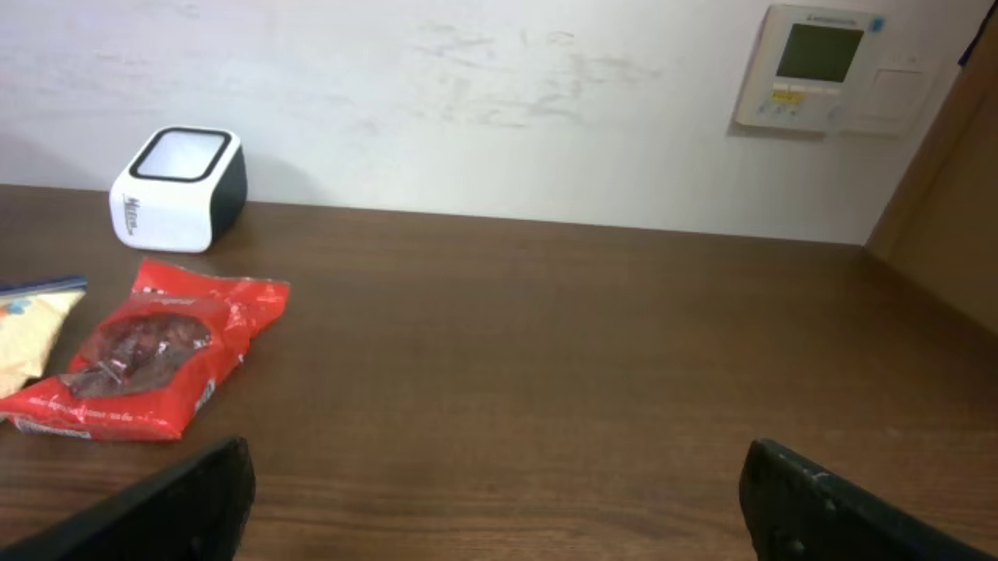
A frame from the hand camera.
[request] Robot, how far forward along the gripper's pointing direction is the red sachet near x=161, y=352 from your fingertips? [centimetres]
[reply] It's 19.1 cm.
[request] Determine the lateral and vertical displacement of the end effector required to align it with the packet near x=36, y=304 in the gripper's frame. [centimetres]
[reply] To center the packet near x=36, y=304 on the tool axis, the gripper moves 30.0 cm to the left and 8.0 cm down.
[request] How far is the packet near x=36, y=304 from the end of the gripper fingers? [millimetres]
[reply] 378 mm.
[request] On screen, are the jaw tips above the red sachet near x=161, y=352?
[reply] No.
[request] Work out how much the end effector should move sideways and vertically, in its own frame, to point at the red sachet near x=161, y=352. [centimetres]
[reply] The gripper should go 20.8 cm to the left and 10.0 cm down.
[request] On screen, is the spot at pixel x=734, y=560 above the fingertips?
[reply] No.
